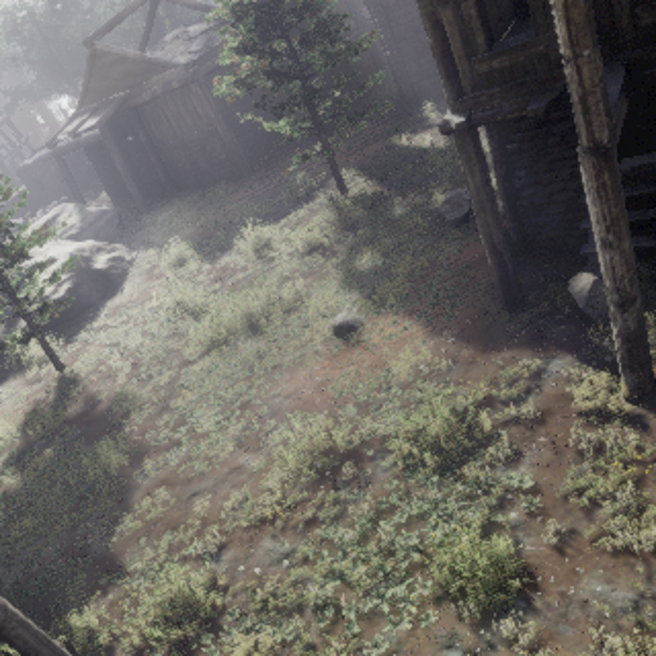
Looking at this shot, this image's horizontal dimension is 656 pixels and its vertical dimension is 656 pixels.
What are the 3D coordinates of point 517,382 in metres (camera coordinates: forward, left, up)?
(12.66, -3.31, -0.96)

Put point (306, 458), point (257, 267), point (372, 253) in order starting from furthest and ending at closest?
1. point (257, 267)
2. point (372, 253)
3. point (306, 458)

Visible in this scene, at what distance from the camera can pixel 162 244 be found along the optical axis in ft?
84.6

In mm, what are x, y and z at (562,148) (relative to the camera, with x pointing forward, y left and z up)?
(14224, -4645, 3692)

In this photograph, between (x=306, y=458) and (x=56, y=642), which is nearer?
(x=56, y=642)

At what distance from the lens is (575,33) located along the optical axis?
8.27 meters

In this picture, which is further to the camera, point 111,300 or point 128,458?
point 111,300

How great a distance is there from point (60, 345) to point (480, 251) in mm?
13738

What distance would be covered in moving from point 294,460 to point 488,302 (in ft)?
18.6

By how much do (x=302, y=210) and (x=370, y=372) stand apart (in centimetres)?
1023

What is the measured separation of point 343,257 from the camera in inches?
759

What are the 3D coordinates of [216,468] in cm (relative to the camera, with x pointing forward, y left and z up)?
(1346, 238, -289)

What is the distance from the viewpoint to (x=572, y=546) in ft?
31.6

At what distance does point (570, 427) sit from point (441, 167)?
1252cm

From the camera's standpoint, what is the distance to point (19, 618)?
9.61 m

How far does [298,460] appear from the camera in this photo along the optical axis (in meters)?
12.9

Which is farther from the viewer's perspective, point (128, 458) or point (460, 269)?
point (460, 269)

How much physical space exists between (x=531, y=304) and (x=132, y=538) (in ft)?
30.7

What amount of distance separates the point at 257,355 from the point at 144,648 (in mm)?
7662

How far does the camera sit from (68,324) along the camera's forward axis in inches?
885

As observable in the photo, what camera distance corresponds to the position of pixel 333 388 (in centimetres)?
1428

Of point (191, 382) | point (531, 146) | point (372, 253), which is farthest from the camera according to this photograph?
point (372, 253)

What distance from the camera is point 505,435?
449 inches
